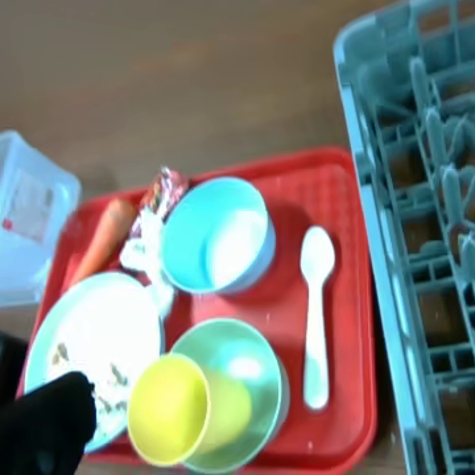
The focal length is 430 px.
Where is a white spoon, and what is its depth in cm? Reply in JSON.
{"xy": [318, 250], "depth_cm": 39.8}
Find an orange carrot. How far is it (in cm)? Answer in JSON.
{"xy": [119, 215], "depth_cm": 49.8}
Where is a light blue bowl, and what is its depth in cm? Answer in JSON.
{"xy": [218, 235], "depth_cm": 46.3}
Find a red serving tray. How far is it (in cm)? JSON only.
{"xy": [306, 184], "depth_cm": 44.5}
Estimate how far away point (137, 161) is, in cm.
57.3
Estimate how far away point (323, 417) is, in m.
0.350
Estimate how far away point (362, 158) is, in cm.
31.5
